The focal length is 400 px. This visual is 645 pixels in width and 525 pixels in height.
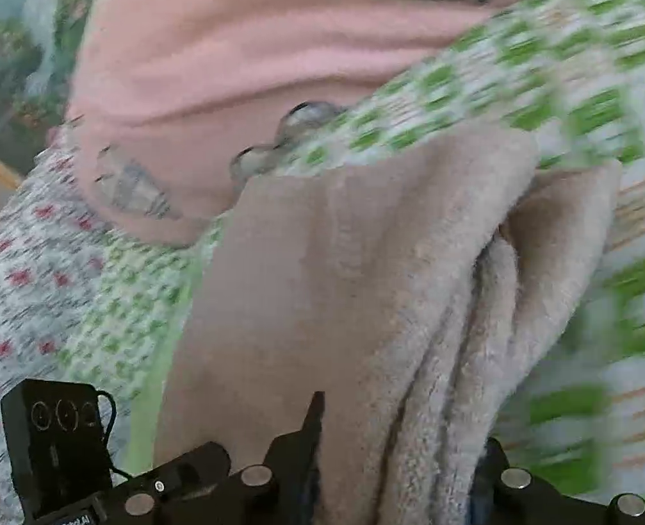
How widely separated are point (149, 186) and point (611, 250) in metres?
0.674

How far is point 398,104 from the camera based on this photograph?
33.8 cm

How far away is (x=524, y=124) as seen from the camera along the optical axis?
7.93 inches

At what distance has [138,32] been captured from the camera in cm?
38.4

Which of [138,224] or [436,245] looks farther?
[138,224]

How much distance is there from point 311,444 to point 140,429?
667 mm

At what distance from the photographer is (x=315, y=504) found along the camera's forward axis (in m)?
0.077

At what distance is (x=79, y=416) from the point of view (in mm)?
222

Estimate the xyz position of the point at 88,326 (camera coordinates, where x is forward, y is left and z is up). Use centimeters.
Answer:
(71.6, 49.8, -11.8)

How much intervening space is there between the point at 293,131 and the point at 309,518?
450mm

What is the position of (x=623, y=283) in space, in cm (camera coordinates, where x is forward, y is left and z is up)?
(12.6, -12.1, -0.6)

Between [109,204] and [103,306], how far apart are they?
0.210 metres

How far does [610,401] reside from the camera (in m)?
0.109

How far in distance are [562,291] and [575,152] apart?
4.38 inches

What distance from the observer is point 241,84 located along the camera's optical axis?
0.412 m

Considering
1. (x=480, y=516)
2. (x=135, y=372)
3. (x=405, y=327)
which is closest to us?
(x=480, y=516)

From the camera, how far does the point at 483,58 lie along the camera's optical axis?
27.1cm

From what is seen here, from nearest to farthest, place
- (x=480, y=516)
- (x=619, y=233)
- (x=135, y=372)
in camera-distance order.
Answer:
(x=480, y=516) → (x=619, y=233) → (x=135, y=372)

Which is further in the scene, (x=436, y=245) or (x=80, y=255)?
(x=80, y=255)

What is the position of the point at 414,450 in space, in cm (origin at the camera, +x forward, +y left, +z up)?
(7.4, -1.9, -3.9)

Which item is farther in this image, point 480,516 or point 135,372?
point 135,372

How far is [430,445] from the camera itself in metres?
0.074

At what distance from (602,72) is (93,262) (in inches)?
36.11
